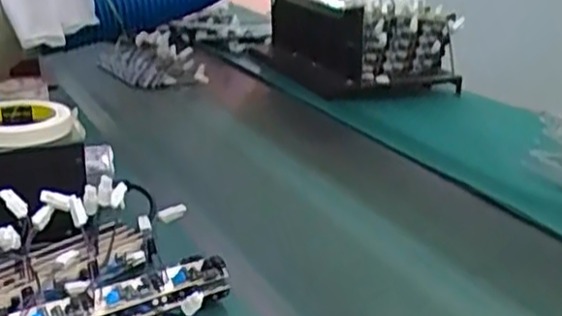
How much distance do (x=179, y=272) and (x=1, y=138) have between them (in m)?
0.213

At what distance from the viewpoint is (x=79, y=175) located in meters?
0.699

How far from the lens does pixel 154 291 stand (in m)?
0.598

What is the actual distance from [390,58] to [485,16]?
0.634 ft

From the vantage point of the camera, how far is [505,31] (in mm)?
1345

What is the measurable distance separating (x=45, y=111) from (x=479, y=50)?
876 millimetres

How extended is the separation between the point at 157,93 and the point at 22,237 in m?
0.749

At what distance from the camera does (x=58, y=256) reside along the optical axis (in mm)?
607

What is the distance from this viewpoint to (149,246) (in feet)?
2.175

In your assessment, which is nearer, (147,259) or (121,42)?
(147,259)

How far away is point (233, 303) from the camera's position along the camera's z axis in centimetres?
61.3

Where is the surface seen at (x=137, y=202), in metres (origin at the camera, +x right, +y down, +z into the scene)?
(-0.146, 0.045, 0.724)

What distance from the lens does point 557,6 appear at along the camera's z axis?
131.9 centimetres

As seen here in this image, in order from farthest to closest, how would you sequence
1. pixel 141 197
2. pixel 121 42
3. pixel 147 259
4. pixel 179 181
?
pixel 121 42
pixel 179 181
pixel 141 197
pixel 147 259

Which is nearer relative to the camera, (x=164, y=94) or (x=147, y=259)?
(x=147, y=259)

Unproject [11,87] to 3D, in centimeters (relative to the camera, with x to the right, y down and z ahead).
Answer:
(-44.1, -11.5, 117.0)

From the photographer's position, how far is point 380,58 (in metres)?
1.320

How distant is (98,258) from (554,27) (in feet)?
3.330

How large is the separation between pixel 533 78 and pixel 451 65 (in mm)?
154

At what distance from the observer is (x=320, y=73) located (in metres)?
1.350

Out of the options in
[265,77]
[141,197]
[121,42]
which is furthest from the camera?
[265,77]

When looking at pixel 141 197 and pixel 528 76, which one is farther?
pixel 528 76

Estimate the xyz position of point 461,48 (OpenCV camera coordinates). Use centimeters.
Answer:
(33.7, -20.3, 135.8)
